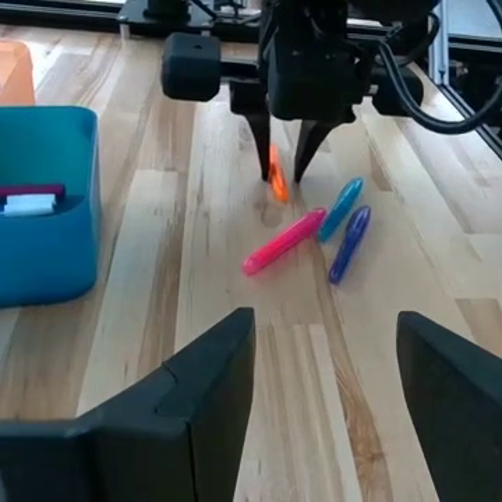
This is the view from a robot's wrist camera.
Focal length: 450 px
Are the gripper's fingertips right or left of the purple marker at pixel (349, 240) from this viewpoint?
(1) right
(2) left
(2)
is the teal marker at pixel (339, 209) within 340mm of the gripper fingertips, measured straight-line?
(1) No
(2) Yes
(2)
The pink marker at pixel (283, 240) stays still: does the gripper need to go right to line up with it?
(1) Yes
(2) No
(2)
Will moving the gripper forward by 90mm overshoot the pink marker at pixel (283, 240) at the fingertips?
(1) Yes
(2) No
(2)
